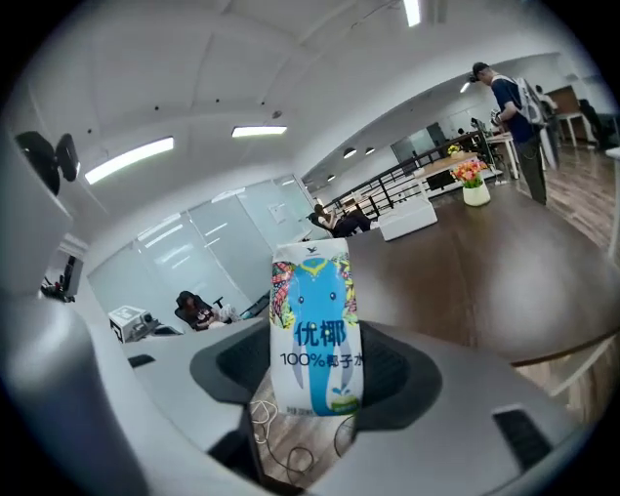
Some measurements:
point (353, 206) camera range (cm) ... 329.1
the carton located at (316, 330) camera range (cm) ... 8.3
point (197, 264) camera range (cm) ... 230.5
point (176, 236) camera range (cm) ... 213.9
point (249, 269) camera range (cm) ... 290.2
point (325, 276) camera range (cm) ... 9.5
